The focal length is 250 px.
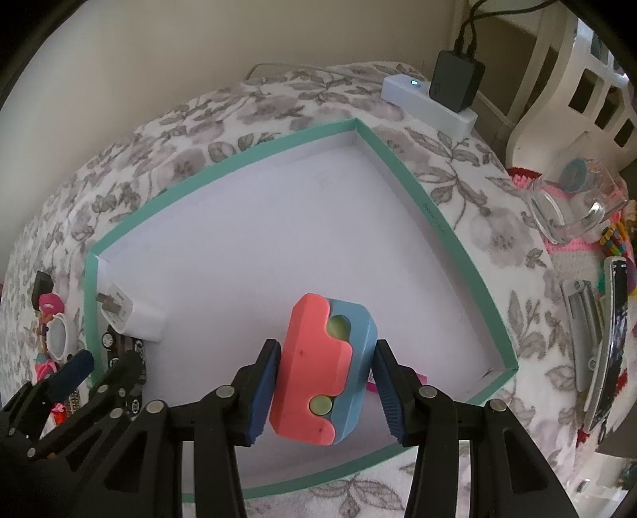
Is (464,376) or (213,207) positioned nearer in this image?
(464,376)

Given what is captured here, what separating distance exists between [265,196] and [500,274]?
0.657 ft

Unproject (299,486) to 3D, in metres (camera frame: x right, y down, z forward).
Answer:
(-0.013, 0.113, 0.099)

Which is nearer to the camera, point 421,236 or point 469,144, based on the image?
point 421,236

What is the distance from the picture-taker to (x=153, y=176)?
0.708 feet

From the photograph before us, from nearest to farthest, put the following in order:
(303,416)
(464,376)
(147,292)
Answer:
(303,416), (464,376), (147,292)

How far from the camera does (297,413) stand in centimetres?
9.6

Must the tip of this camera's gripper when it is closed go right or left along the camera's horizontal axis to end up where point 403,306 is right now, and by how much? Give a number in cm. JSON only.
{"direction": "right", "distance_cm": 5.2}

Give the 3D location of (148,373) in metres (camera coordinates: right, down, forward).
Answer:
(-0.138, 0.073, 0.147)

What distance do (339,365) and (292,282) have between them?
0.08 m

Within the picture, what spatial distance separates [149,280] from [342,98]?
11.40 inches

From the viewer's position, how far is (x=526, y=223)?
171 mm

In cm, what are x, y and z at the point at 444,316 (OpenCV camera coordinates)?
(8.1, 2.4, 14.9)

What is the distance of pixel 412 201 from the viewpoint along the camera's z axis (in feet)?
0.55

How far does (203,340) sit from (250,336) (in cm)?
3.7

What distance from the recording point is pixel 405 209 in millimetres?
178

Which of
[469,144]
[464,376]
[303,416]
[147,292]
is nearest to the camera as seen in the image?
[303,416]

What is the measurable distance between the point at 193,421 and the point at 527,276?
0.790 ft

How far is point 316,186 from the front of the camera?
188 mm

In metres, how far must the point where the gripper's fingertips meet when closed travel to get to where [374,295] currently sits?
0.05

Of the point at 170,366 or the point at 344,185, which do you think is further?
the point at 344,185

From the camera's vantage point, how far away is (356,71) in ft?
0.88

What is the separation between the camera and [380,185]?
0.610 ft

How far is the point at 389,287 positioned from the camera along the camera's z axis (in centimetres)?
15.9

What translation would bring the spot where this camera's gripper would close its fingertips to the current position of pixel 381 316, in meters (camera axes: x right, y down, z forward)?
(0.036, -0.014, 0.024)

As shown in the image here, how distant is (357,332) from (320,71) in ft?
1.26

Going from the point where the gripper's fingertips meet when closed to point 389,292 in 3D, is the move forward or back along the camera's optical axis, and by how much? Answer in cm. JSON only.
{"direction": "forward", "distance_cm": 2.8}
